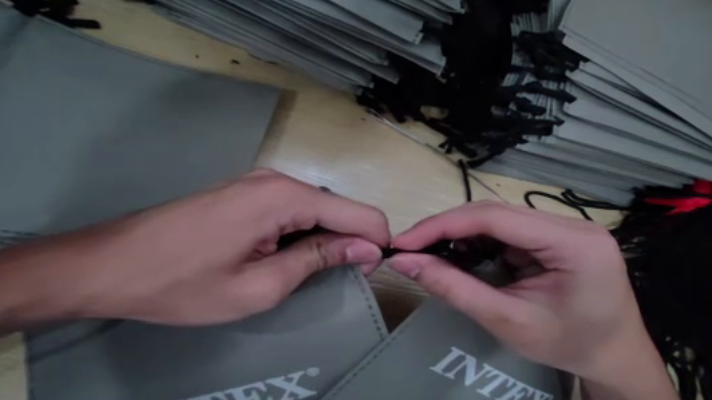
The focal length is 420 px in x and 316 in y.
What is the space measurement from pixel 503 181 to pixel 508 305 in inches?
7.92

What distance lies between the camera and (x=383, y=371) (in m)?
0.21

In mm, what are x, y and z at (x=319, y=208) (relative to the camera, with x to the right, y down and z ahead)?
(-14, 5, 173)

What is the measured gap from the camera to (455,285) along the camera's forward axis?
183 mm

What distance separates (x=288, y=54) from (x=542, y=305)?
0.26m

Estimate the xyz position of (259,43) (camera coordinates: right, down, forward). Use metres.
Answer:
(-0.065, -0.143, 0.300)

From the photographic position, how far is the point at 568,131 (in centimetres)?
28.7

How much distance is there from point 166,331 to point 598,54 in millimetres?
362

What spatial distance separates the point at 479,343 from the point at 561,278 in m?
0.08

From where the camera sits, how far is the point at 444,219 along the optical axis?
0.18 metres

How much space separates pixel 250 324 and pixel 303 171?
0.15m

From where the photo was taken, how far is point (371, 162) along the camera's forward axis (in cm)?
32.6

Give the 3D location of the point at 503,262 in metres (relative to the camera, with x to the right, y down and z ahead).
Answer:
(0.073, 0.041, 0.199)

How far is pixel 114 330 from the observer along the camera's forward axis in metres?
0.22

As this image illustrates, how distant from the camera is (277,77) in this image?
33.2cm

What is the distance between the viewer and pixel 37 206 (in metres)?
0.25

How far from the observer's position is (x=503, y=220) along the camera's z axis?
0.17 meters
